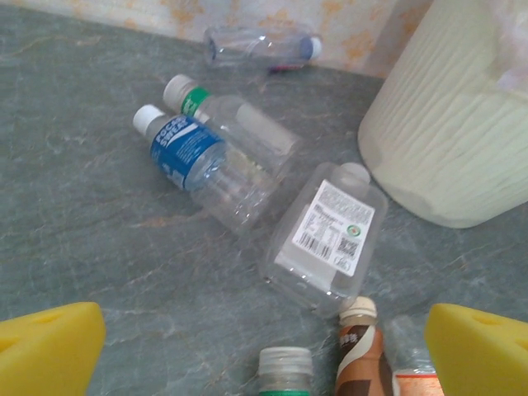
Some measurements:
Is the brown bottle located at (364, 371) located left or right of the gripper in the camera view?

right

Horizontally, relative to the blue-labelled bottle located at (200, 162), is the brown bottle located at (364, 371) left or right in the picture?

right

Relative to the blue-labelled bottle located at (200, 162), is the brown bottle located at (364, 371) up or down in the image?

down

